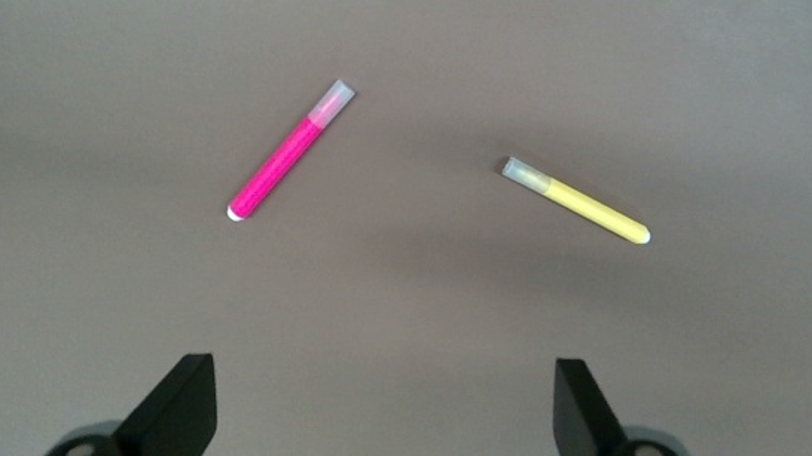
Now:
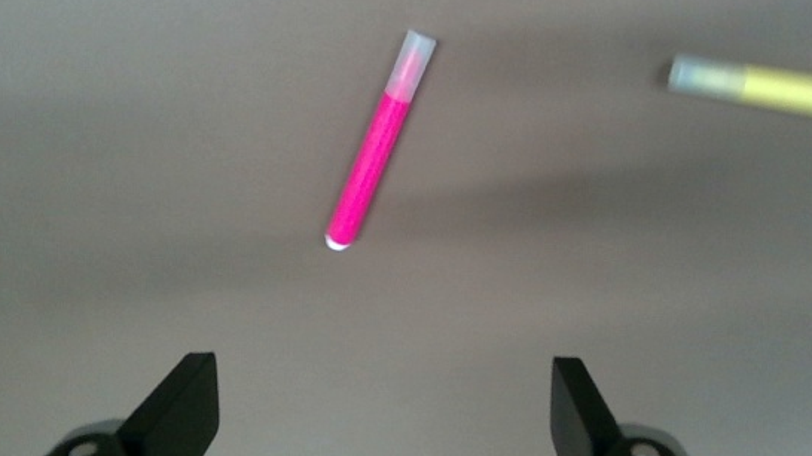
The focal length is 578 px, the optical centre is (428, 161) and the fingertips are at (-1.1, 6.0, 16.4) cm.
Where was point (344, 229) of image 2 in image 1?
[244, 206]
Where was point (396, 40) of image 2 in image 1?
[327, 83]
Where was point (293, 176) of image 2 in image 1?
[218, 153]
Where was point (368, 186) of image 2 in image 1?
[272, 180]
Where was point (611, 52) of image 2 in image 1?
[470, 139]
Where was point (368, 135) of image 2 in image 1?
[285, 143]
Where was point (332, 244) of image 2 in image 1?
[231, 214]
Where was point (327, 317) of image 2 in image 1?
[206, 269]
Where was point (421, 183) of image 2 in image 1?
[312, 190]
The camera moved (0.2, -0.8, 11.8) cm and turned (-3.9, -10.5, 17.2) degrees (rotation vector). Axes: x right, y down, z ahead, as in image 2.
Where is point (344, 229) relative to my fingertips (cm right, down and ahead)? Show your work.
Match in image 1: (244, 206)
Lens distortion: small
With the camera's turn undone = (244, 206) rotated by (3.9, 10.5, -17.2) degrees = (369, 201)
Parallax in y = 201 − 229 = -28 px
Pixels from centre = 201 − 161 = 40 px
Depth = (focal length × move down − pixels from centre × move ahead) / parallax = (578 × (-0.8) − 40 × 11.8) / (-28) = (-462.4 − 472) / (-28) = -934.4 / (-28) = 33.4 cm
Right of the camera = (x − centre x) × depth / focal length = (344 − 428) × 33.4 / 578 = -4.9 cm
Down from the camera = (y − centre y) × depth / focal length = (229 − 161) × 33.4 / 578 = 3.9 cm
Offset = (right, down, depth) − fingertips = (-4.9, 3.9, 33.4) − (-1.1, 6.0, 16.4) = (-3.8, -2.1, 17.0) cm
Between the fingers? no
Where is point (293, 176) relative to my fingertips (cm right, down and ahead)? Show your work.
Match in image 1: (218, 153)
Lens distortion: small
With the camera's turn undone = (218, 153) rotated by (3.9, 10.5, -17.2) degrees = (331, 160)
Parallax in x = 331 − 293 = 38 px
Pixels from centre = 331 − 428 = -97 px
Depth = (focal length × move right − pixels from centre × move ahead) / parallax = (578 × 0.2 − (-97) × 11.8) / 38 = (115.6 − (-1144.6)) / 38 = 1260.2 / 38 = 33.2 cm
Right of the camera = (x − centre x) × depth / focal length = (293 − 428) × 33.2 / 578 = -7.8 cm
Down from the camera = (y − centre y) × depth / focal length = (176 − 161) × 33.2 / 578 = 0.9 cm
Offset = (right, down, depth) − fingertips = (-7.8, 0.9, 33.2) − (-1.1, 6.0, 16.4) = (-6.7, -5.1, 16.8) cm
Between the fingers? no
